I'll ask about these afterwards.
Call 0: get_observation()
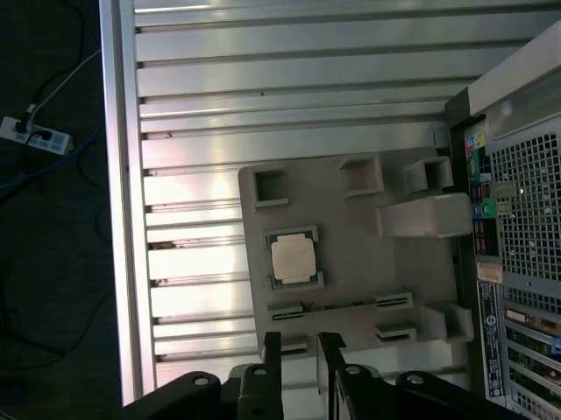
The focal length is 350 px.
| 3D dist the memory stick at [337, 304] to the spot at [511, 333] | 171 millimeters |
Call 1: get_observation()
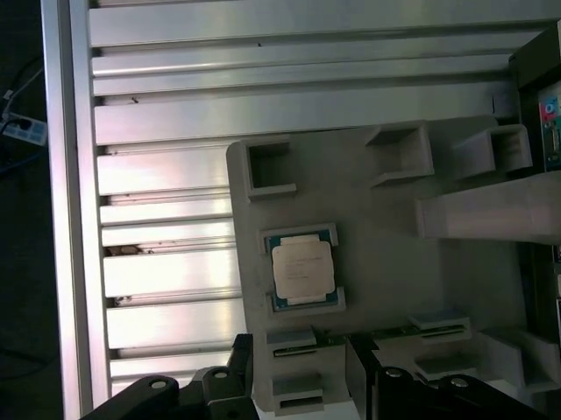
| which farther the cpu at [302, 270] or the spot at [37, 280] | the spot at [37, 280] |
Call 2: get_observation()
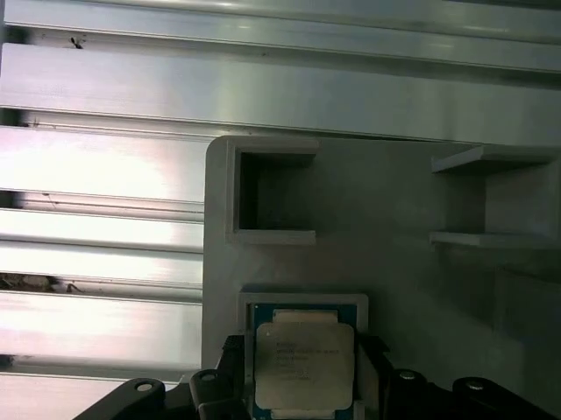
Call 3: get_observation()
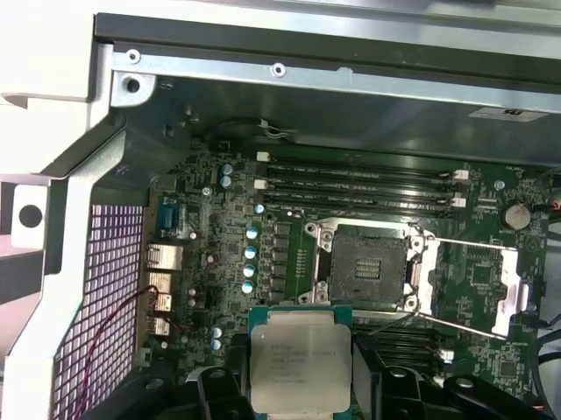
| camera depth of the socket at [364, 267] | 270 millimeters |
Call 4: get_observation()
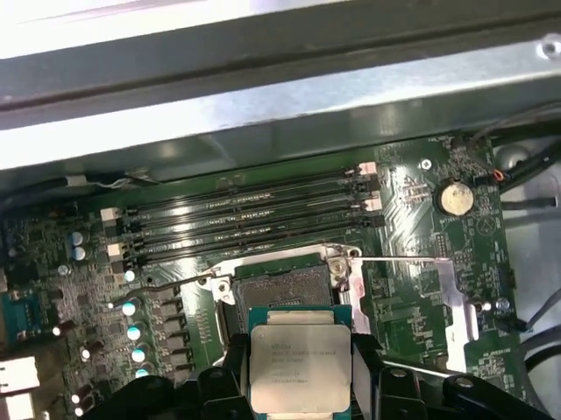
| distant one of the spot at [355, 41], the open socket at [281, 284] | the open socket at [281, 284] |
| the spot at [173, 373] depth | 214 millimeters |
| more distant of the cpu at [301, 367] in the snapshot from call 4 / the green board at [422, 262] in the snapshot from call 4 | the green board |
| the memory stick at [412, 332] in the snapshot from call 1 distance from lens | 249 millimeters |
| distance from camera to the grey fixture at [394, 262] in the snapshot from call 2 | 165 millimeters |
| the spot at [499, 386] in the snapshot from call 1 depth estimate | 275 millimeters |
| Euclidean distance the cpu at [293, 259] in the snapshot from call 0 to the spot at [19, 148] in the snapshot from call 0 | 1217 millimeters |
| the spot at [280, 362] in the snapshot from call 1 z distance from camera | 260 millimeters |
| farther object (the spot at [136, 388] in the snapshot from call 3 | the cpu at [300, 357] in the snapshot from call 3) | the cpu at [300, 357] in the snapshot from call 3 |
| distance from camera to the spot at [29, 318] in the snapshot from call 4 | 207 millimeters |
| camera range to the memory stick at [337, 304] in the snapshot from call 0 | 364 millimeters |
